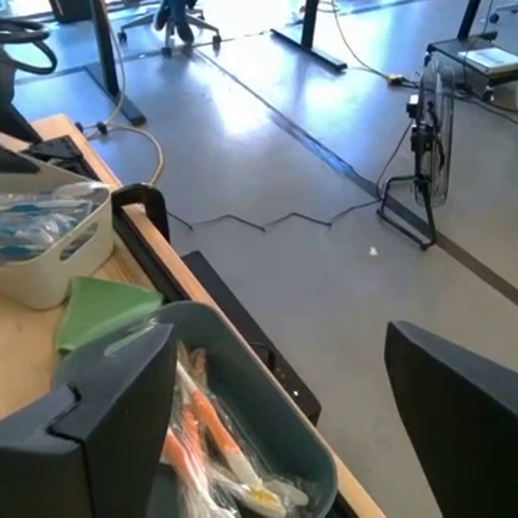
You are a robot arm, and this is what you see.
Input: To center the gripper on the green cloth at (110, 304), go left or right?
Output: Left
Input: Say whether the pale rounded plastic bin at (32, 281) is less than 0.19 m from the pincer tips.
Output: No
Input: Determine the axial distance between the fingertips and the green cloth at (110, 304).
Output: 33.8 cm
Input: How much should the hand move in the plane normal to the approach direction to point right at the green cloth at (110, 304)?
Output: 15.1 cm to the left and 15.7 cm down
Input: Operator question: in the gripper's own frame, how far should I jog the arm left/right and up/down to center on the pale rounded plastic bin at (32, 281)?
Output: 22.0 cm to the left and 12.5 cm down
